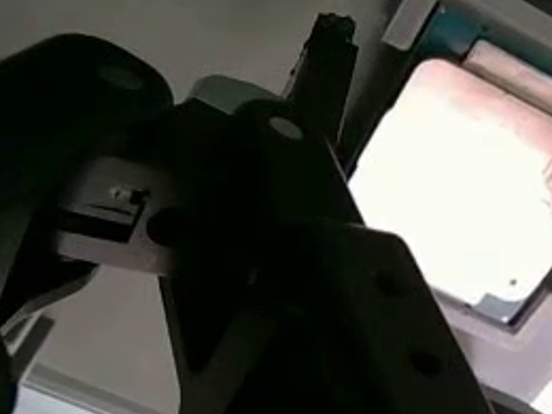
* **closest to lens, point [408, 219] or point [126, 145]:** Point [126, 145]
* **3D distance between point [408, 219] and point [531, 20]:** 4.3 cm
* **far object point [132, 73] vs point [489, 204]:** Point [489, 204]
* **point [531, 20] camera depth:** 13.6 cm
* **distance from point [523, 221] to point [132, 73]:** 7.8 cm
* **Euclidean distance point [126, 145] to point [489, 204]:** 7.3 cm
